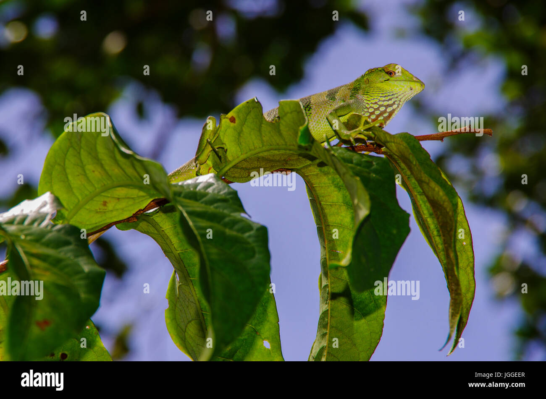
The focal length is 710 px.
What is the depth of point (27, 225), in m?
0.278
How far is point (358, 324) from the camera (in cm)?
36.0
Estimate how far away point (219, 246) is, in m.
0.276
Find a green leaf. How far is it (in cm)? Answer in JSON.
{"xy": [436, 221], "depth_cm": 33.4}
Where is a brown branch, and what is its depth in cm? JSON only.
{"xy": [355, 149], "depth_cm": 33.9}
